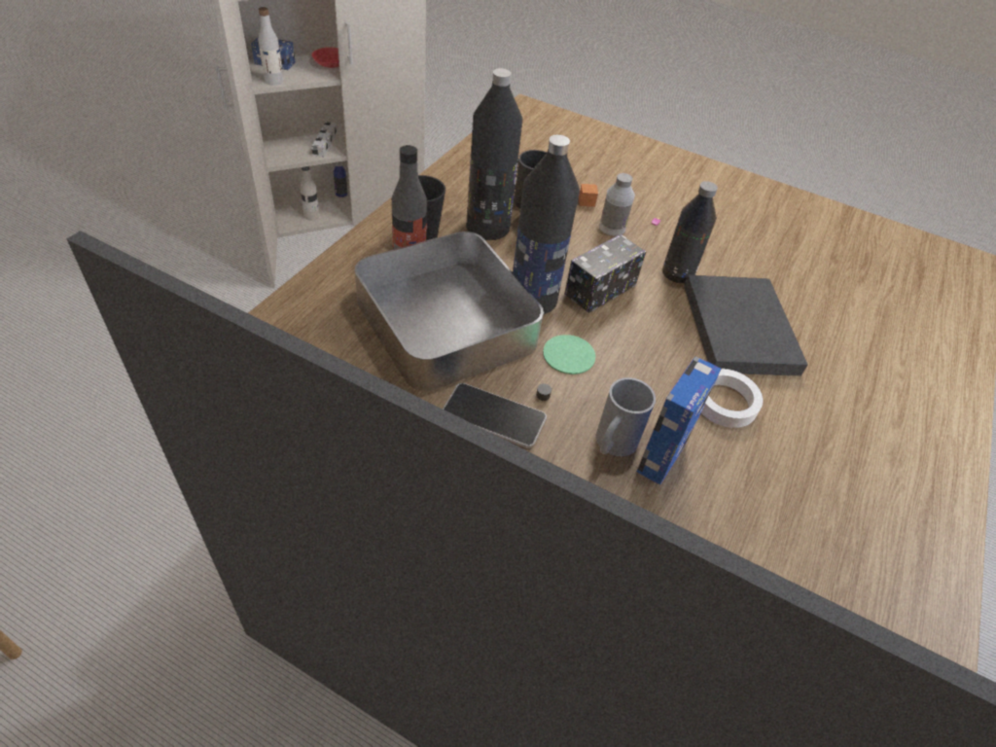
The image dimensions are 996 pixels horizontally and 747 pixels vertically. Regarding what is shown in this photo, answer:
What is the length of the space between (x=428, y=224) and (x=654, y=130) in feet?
8.69

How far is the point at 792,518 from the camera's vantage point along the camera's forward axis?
38.98 inches

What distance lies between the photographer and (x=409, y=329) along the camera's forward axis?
1.18 metres

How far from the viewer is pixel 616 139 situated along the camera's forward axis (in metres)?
1.67

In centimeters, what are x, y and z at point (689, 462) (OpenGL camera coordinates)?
(28.5, -13.3, -104.2)

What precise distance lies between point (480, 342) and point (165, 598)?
1211 millimetres

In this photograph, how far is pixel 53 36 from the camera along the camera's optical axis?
12.163ft

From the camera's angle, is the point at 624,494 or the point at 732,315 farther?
the point at 732,315

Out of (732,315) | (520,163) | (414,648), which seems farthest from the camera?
(520,163)

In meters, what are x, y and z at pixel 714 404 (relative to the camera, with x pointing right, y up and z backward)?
(0.338, -0.048, -1.092)

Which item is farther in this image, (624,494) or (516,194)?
(516,194)

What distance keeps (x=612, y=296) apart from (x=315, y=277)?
534 millimetres

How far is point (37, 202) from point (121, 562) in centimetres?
172.4

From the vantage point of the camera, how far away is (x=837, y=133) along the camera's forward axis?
372.8 cm

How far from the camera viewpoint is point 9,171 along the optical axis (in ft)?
9.44

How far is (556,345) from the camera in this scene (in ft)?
3.86

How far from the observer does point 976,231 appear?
320.2cm
